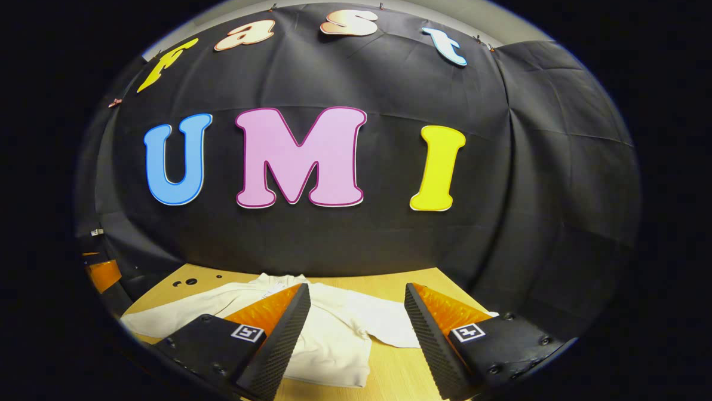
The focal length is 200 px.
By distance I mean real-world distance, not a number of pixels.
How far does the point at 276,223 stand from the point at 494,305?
0.970 metres

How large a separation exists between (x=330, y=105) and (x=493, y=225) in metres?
0.795

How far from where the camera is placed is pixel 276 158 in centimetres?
46.4

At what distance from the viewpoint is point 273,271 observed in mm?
605

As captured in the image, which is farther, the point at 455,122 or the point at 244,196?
the point at 455,122

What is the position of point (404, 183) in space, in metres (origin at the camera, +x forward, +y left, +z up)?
(0.564, -0.147, 0.057)

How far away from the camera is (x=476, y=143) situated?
1.902ft

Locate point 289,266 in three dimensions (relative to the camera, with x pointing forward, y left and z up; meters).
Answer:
(0.605, 0.233, -0.263)

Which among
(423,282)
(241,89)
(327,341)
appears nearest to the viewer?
(327,341)

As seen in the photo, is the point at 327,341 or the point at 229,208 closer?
the point at 327,341

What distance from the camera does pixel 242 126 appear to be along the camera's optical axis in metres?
0.418

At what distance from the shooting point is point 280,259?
23.07 inches

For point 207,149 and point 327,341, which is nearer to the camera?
point 327,341

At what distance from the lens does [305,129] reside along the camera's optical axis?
1.530 ft

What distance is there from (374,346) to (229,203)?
0.580 m

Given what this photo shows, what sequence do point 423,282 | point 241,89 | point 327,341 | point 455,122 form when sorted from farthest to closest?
point 423,282 > point 455,122 > point 241,89 > point 327,341

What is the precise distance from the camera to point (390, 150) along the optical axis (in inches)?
20.87

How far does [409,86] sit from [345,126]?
0.894 ft

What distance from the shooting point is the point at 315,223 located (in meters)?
0.550

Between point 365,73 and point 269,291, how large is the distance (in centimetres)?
82.4

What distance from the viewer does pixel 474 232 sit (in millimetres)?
671

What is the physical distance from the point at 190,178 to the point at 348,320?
0.628 m

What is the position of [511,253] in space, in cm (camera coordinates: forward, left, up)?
(56.4, -63.6, -23.9)
